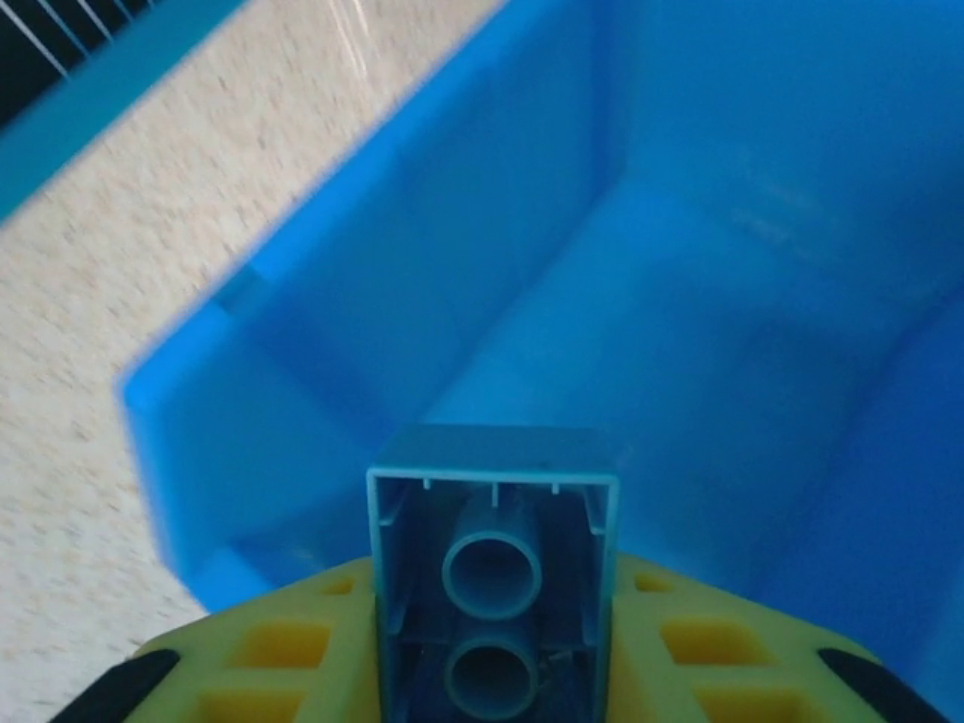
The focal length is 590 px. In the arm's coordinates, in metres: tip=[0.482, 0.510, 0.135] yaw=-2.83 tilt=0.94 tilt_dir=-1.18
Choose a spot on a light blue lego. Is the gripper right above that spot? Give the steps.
Light blue lego: at (496, 580)
Where the gripper would land: (493, 586)
Gap right in the image: about 0.002 m
Gap up in the image: about -0.002 m
Image right, in the arm's axes = (cos(yaw), sin(yaw)) = (cos(-2.83), sin(-2.83)) = (-0.952, -0.307)
Image up, in the arm's axes = (-sin(yaw), cos(yaw)) = (0.307, -0.952)
Move = gap right * image right + gap up * image up = 0.002 * (-0.952, -0.307) + (-0.002) * (0.307, -0.952) = (-0.003, 0.001) m
Goal = tip + move = (0.482, 0.510) + (-0.003, 0.001) = (0.479, 0.511) m
Length of the move = sqrt((-0.003)^2 + 0.001^2) = 0.003 m
Lined up (within 0.02 m)? 0.003 < 0.02, so yes
